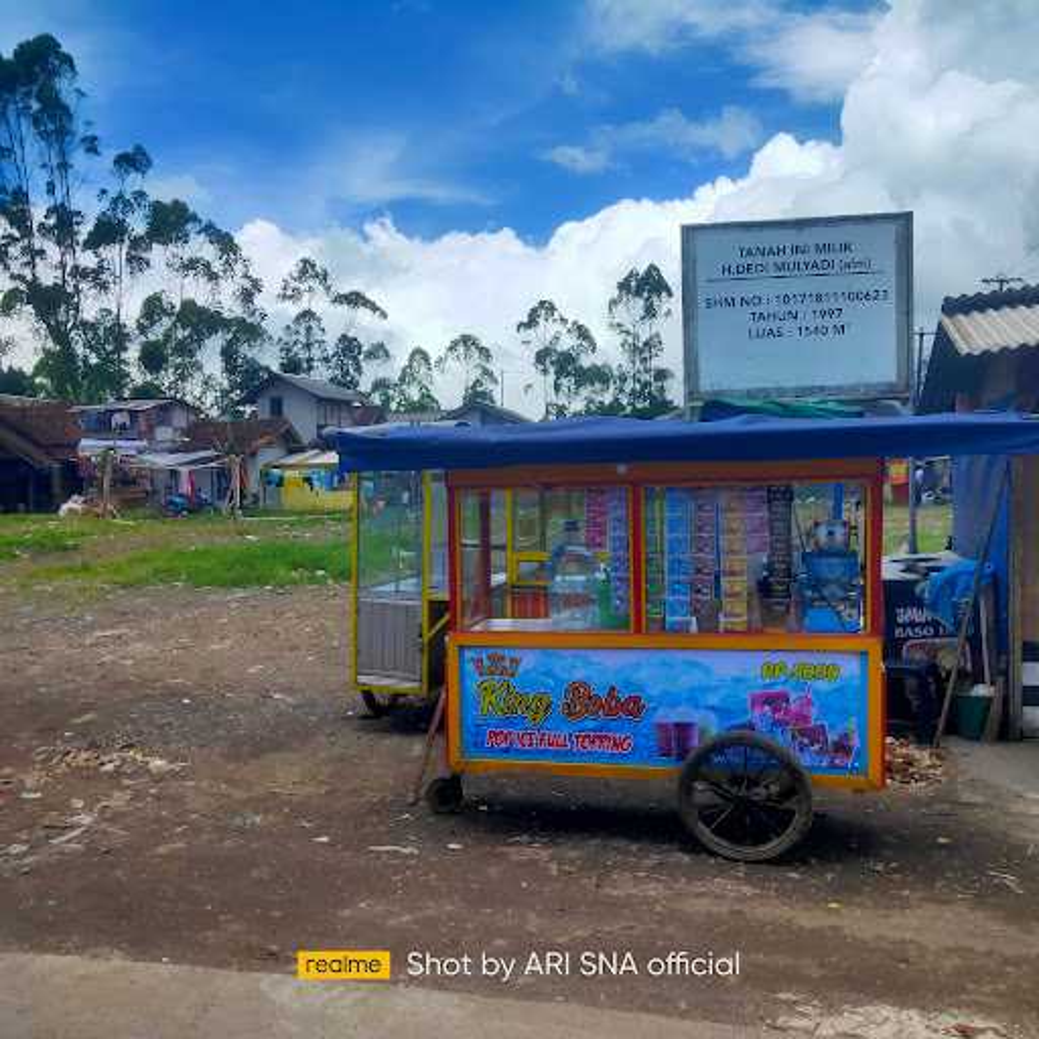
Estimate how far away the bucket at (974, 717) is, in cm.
735.2
